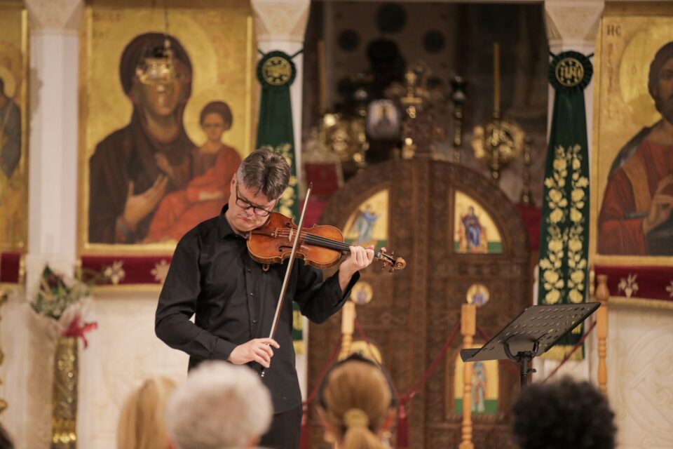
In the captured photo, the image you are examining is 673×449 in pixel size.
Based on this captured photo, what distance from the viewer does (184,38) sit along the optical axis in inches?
589

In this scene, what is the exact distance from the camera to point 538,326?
30.1 feet

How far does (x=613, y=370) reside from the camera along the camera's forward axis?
14514 mm

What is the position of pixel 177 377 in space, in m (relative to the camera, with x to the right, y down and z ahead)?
(-1.27, 1.21, 14.93)

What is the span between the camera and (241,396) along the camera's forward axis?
4.81 meters

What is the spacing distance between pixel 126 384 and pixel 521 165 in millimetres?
6617

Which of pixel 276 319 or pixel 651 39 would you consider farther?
pixel 651 39

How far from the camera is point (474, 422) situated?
579 inches

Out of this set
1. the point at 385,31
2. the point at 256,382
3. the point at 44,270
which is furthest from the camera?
the point at 385,31

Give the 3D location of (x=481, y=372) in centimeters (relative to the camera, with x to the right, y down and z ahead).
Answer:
(115, 117, 1476)

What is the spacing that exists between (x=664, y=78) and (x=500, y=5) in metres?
6.00

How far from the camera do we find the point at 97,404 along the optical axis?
48.8ft

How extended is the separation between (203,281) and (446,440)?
655 centimetres

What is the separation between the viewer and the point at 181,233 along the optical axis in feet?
48.8

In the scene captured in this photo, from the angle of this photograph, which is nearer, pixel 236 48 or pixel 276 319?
pixel 276 319

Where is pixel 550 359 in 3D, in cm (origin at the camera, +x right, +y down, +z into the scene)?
(163, 103, 1428)

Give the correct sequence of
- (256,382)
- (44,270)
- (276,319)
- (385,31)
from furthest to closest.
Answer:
(385,31) > (44,270) > (276,319) > (256,382)

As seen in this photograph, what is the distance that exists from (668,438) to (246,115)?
416 centimetres

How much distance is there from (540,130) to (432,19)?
1.76 m

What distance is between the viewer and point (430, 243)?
1487 centimetres

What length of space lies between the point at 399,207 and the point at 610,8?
2269 millimetres

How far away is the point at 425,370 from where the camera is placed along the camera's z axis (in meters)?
14.7
